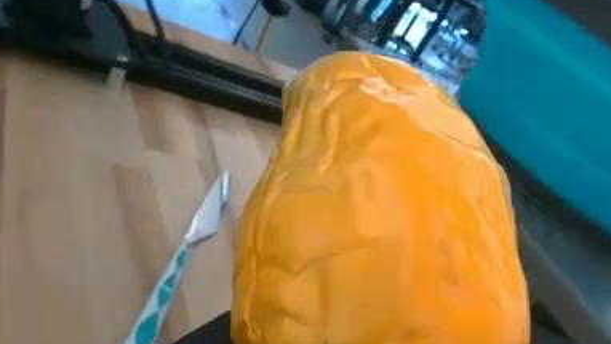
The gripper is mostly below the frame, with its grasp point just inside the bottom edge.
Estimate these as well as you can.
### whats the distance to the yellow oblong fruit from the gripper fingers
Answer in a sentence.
I'd put it at 1.3 in.

